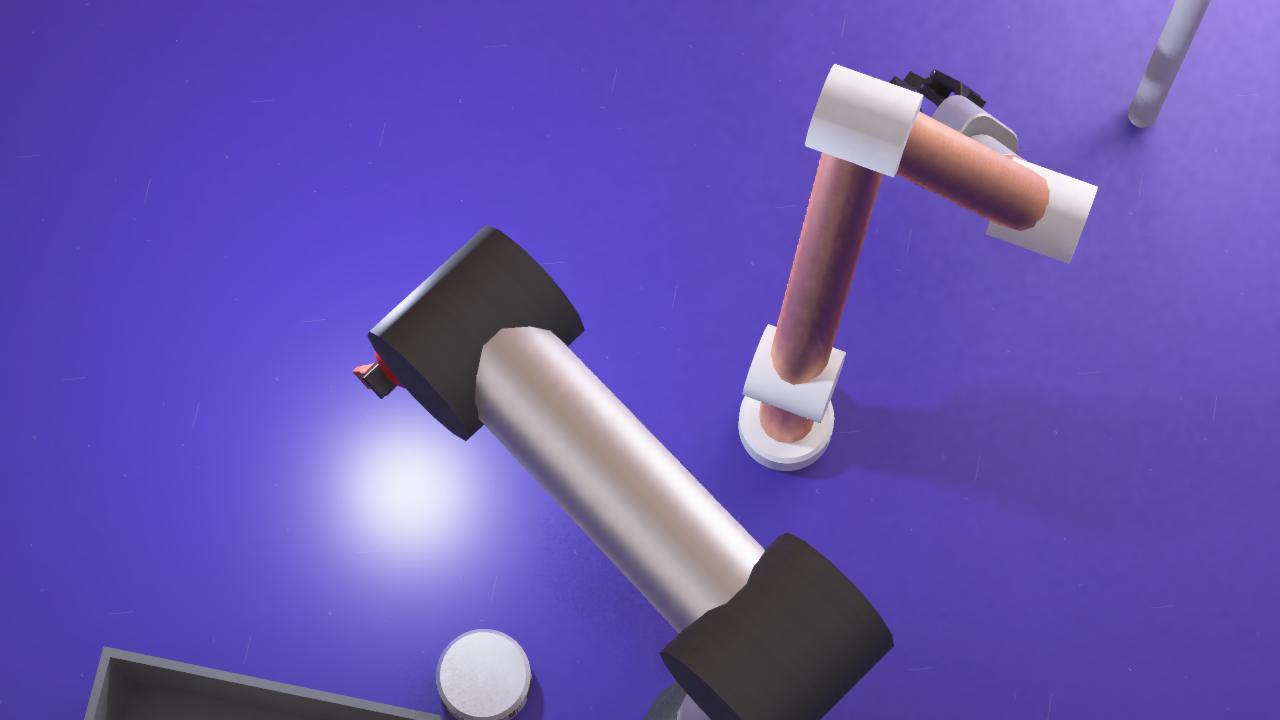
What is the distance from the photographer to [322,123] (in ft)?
8.843

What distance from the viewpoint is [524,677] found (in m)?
2.499

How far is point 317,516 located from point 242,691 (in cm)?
20.1

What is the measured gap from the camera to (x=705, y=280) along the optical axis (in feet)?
8.684

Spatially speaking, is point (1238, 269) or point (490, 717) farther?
point (1238, 269)

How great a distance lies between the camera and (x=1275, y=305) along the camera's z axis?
103.87 inches

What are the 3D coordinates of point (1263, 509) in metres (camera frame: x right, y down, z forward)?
(0.576, 0.138, 2.579)

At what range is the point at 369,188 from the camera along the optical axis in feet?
8.777

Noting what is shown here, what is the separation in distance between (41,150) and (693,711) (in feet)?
3.071

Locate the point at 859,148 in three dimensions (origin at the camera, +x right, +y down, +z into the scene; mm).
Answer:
(167, -161, 2120)

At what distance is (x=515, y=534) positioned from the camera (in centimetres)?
257.4

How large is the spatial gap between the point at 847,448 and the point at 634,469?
0.669 m

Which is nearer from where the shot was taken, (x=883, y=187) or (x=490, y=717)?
(x=490, y=717)

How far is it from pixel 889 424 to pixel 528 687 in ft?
1.376

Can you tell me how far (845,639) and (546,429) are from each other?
269 millimetres

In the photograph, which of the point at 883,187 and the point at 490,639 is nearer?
the point at 490,639

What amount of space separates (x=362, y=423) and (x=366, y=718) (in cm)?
29.9

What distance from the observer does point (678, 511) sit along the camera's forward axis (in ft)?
6.360

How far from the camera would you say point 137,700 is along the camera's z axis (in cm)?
252.6

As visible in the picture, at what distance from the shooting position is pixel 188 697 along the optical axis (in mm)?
2526

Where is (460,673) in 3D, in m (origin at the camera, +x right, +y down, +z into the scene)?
(-0.161, 0.281, 2.500)
